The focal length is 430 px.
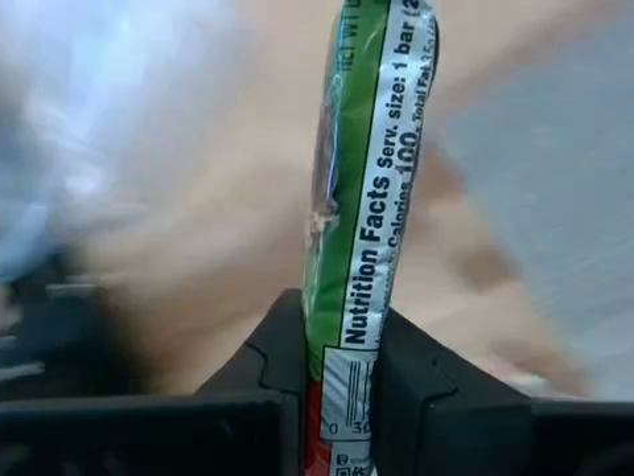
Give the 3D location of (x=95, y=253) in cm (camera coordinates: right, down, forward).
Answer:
(-15.5, 1.1, 29.3)

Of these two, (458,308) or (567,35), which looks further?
(458,308)

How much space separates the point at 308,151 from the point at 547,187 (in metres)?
0.11

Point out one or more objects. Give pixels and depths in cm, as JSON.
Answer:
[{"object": "green bar", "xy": [371, 172], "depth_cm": 6.7}]

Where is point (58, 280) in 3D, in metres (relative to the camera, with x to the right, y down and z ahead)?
(-0.190, 0.032, 0.305)

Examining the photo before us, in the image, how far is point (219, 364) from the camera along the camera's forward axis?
268 mm

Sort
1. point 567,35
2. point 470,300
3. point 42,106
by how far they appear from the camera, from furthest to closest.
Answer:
point 42,106, point 470,300, point 567,35

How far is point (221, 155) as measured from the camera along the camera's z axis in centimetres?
23.7

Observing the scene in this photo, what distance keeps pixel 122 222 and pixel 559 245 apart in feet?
0.82

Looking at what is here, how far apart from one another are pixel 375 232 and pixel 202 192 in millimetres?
195

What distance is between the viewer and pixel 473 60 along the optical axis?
0.587ft

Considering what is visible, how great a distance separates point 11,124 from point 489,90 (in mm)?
319

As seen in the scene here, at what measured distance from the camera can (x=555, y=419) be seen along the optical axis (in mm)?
39

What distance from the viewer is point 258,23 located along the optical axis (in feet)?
0.70

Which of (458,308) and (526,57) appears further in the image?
(458,308)

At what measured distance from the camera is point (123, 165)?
0.27 meters

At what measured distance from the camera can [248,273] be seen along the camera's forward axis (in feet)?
0.80

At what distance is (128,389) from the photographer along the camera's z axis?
0.29 m
